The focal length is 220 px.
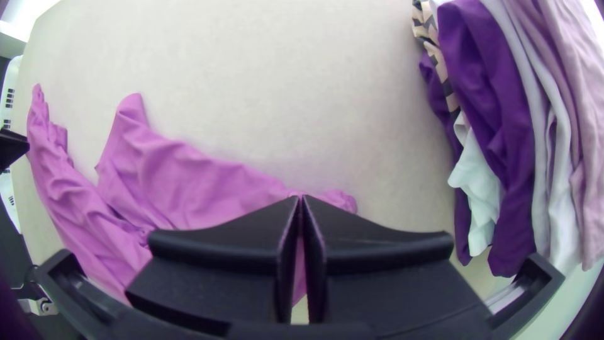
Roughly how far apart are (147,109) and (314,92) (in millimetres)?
163

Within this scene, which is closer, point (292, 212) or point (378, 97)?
point (292, 212)

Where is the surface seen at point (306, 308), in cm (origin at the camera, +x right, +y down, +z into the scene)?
(0.4, 18.1, 18.8)

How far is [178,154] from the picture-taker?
6.40 inches

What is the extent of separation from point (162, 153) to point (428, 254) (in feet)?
0.641

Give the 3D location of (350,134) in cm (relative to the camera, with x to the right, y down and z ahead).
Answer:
(4.2, -0.9, 18.7)

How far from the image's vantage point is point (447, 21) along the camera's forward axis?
101mm

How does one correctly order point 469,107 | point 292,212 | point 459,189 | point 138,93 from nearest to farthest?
point 292,212, point 469,107, point 138,93, point 459,189

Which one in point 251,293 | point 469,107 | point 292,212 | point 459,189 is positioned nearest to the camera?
point 251,293

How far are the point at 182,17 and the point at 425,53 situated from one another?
25.1 cm

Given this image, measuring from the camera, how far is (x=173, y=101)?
17.3 centimetres

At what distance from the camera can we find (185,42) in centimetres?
17.1

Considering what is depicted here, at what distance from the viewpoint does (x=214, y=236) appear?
44 millimetres

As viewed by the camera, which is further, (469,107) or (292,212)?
(469,107)

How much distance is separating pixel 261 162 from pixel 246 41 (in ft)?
0.360

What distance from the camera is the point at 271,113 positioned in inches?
7.12

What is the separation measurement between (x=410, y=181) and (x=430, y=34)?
0.478ft

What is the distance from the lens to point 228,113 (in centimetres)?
17.8

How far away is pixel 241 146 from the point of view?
0.180 m

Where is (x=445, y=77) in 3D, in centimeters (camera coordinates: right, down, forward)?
(13.4, -6.3, 16.3)

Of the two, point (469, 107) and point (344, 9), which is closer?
point (469, 107)

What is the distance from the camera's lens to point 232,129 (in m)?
0.178

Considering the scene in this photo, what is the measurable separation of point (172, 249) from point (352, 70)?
0.189 meters
